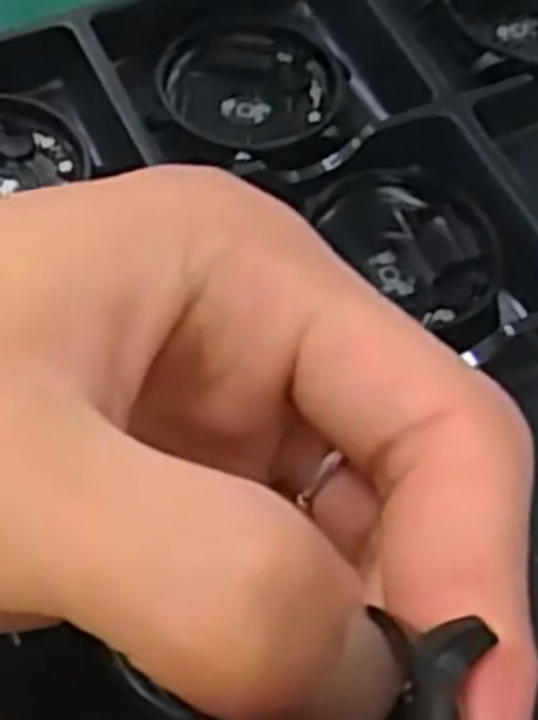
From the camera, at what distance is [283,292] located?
0.440ft

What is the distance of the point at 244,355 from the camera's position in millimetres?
135

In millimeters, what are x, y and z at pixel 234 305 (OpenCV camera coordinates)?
(-4, -7, 133)

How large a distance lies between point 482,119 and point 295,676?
0.639 ft

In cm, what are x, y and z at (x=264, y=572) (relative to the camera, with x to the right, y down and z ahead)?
(0.0, 1.9, 9.3)

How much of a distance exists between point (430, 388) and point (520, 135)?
0.552 feet

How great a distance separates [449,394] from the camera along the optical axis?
12.8cm

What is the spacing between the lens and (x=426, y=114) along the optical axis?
26.1 cm

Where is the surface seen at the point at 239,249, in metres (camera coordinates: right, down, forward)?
(-0.004, -0.013, 0.135)

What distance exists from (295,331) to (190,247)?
0.016 metres

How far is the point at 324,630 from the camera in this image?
10.2 cm

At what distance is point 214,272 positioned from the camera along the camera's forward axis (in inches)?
5.27

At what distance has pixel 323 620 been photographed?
10.1 centimetres

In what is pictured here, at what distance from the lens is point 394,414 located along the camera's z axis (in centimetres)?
12.9

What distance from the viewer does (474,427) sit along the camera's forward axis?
0.408 ft
